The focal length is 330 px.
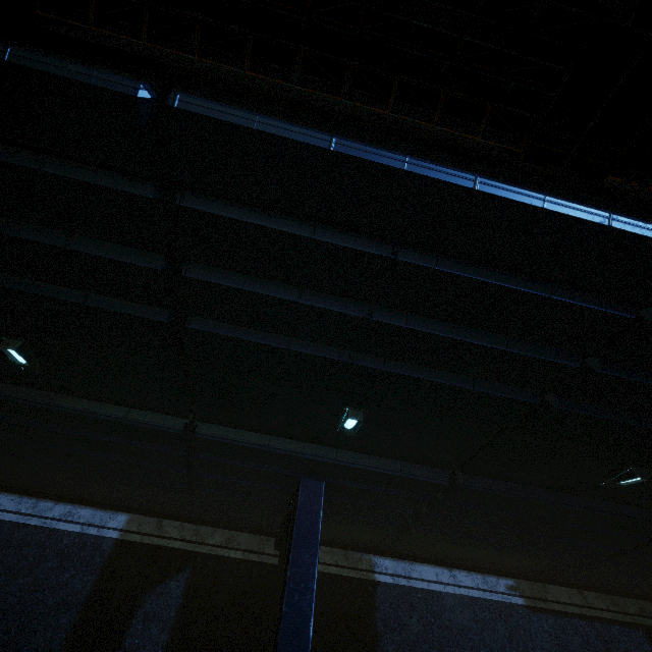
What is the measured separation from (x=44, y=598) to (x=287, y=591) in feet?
25.3

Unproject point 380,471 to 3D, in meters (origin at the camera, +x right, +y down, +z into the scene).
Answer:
(1.21, 3.23, 7.25)

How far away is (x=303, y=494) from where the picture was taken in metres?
7.38

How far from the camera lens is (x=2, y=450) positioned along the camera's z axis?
8.16 metres

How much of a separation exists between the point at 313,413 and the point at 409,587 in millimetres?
8697

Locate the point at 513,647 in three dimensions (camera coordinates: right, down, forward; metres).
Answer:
(5.88, 10.05, 10.20)

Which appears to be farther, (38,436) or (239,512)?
(239,512)

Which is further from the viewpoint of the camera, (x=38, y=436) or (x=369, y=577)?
(x=369, y=577)

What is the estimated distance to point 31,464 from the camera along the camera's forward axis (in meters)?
8.53

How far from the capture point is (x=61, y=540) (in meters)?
9.67

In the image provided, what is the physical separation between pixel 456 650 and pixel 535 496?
249 inches

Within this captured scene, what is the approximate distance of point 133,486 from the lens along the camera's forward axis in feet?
29.3

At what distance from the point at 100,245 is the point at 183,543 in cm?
1009

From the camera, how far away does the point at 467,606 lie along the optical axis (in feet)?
35.1

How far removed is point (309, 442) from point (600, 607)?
13.3 metres

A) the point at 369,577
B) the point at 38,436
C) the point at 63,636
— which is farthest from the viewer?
the point at 369,577

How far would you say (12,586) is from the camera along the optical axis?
8766 millimetres

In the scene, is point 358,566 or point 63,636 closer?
point 63,636

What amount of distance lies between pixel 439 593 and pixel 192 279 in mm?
12757

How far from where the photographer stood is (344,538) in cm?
1085

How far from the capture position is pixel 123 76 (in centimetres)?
308

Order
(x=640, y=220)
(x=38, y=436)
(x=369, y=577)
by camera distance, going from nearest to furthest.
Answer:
(x=640, y=220), (x=38, y=436), (x=369, y=577)

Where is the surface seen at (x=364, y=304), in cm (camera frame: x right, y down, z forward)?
(53, -30, 453)
